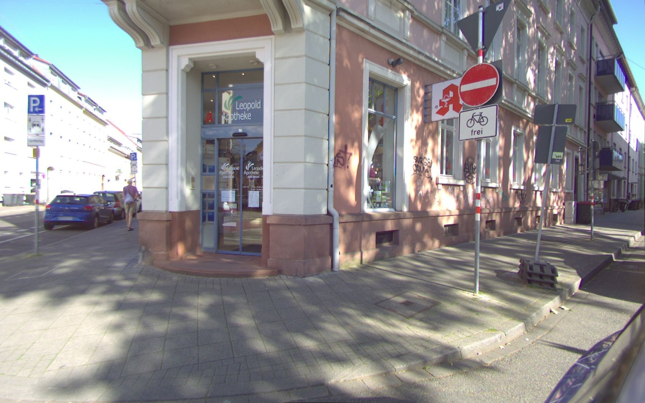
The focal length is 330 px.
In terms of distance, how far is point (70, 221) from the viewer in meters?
12.9

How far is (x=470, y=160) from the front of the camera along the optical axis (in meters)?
9.16

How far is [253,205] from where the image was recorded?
6.36 m

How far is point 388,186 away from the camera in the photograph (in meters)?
7.35

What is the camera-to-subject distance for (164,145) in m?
5.88

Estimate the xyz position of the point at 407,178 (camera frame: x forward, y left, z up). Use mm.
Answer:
(7195, -1920, 399)

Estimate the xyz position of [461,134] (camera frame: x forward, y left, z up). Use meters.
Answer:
(5.01, -2.15, 0.92)

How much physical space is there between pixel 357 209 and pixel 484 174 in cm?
564

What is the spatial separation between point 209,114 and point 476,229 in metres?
7.58

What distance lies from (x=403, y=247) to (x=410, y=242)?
11.5 inches

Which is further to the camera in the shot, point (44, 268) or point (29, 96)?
point (29, 96)

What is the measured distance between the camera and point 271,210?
5.44m

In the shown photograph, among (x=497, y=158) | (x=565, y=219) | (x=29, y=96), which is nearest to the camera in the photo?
(x=29, y=96)

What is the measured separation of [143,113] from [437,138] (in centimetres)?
629

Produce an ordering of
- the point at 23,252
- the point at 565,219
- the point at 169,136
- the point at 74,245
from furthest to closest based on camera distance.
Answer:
the point at 565,219 → the point at 74,245 → the point at 23,252 → the point at 169,136

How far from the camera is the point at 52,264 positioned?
20.4ft

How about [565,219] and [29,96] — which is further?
[565,219]

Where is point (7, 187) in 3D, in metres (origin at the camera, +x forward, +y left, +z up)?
(27.98, 26.04, 0.85)

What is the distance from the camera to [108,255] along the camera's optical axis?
6.83 m

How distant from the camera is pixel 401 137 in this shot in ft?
23.8

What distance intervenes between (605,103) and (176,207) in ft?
84.9

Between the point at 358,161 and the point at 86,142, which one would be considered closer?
the point at 358,161

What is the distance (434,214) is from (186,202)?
544cm
